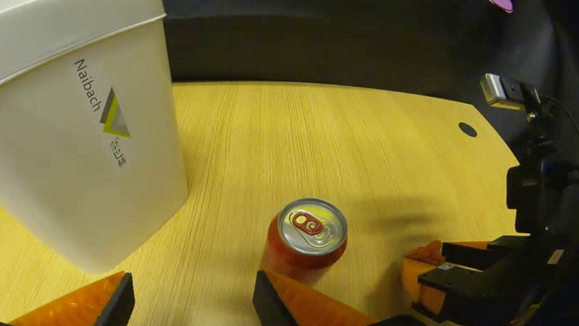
Say whether the point at <97, 265> is located less than 0.4 meters from the camera that shot this.
Answer:
Yes
Say whether the point at <149, 203> is located less than 0.37 meters from the camera that shot this.
Answer:
Yes
Say whether the point at <333, 167> is located less than 0.59 meters from the camera that shot this.
Answer:
Yes
Say whether the point at <271, 274> is located less than 0.069 meters from the camera that shot this.
Answer:
No
Say whether the point at <300, 325> is located less than 0.2 meters from the camera that shot this.
Answer:
Yes
Say whether the point at <392, 18> is located less than 1 meter from the camera that shot this.
Answer:
Yes
Checking: how far is the point at <236, 22> from my camera right now in m? Roughly is fine. Number only.
Answer:
0.41
Find the real distance, not the image one, between the point at <333, 167> and the point at <236, 22>. Report lengths in m. Roughly is fine. Number only.
Answer:
0.31
